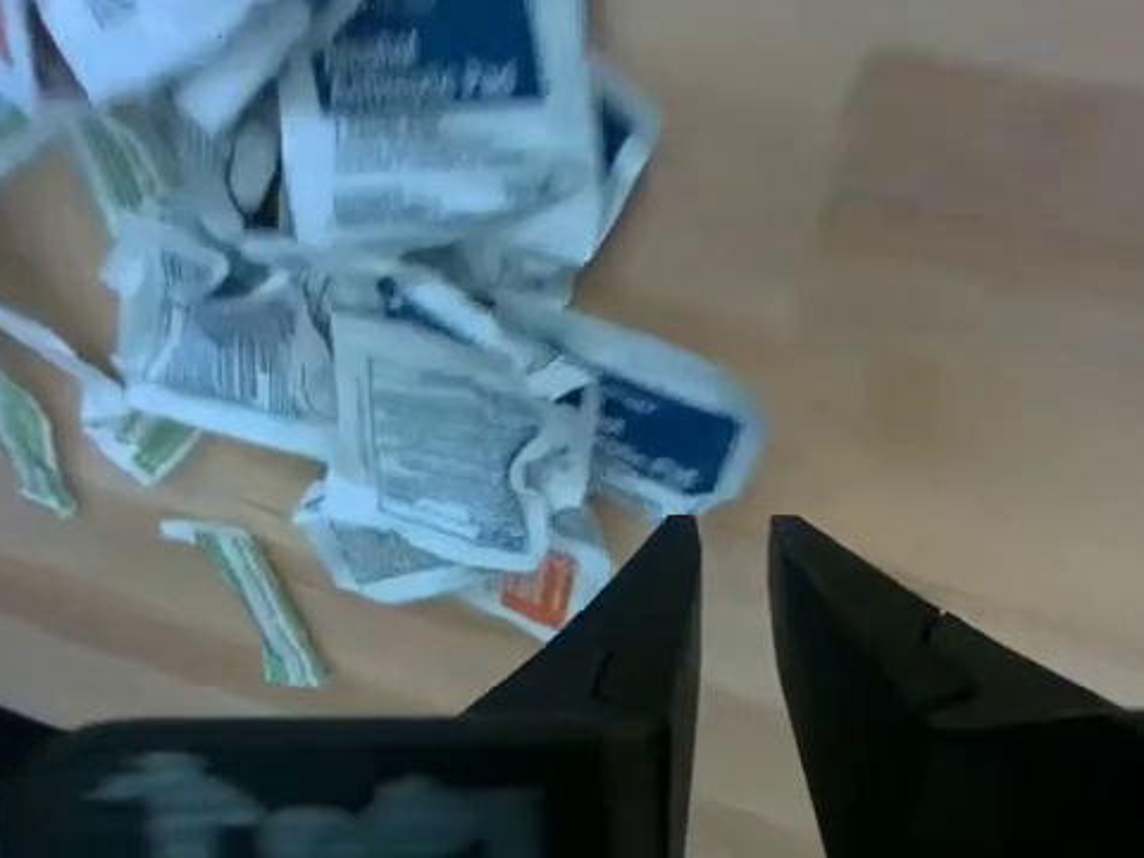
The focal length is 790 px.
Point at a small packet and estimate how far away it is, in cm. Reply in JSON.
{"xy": [289, 656], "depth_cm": 21.7}
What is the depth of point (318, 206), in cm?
12.3
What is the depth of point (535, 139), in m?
0.12
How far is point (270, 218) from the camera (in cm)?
13.5
